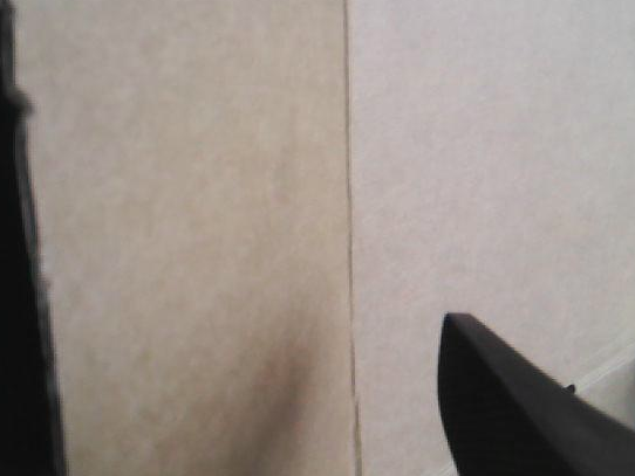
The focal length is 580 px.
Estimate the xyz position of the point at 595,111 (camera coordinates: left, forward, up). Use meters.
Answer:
(-0.105, 0.221, 0.048)

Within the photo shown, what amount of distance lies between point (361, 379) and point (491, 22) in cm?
11.6

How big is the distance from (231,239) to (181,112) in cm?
3.2

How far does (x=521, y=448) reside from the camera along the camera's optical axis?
3.26 inches

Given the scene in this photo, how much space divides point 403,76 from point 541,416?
105 millimetres

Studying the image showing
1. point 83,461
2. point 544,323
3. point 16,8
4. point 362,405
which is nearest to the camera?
point 83,461

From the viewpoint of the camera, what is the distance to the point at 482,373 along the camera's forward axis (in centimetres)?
9.7

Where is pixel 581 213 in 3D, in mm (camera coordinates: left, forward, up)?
(-102, 229, 10)

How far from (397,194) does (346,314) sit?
37 mm

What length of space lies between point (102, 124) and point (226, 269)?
44mm

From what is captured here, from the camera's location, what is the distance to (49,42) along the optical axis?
0.346 feet

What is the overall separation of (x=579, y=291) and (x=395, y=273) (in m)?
0.10

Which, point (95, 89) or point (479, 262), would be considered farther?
point (479, 262)

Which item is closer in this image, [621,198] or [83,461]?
[83,461]

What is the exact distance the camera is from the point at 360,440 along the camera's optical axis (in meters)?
0.18

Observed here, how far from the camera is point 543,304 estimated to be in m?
0.22

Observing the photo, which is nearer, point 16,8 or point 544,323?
point 16,8

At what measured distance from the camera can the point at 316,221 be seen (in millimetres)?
152

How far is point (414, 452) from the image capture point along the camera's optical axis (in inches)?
7.65

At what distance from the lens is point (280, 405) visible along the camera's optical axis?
155mm

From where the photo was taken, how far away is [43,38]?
0.344ft

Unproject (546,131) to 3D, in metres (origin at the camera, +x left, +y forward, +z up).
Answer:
(-0.080, 0.205, 0.038)

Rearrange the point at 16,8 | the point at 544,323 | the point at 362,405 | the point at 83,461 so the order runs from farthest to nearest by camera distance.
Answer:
the point at 544,323 > the point at 362,405 > the point at 16,8 > the point at 83,461
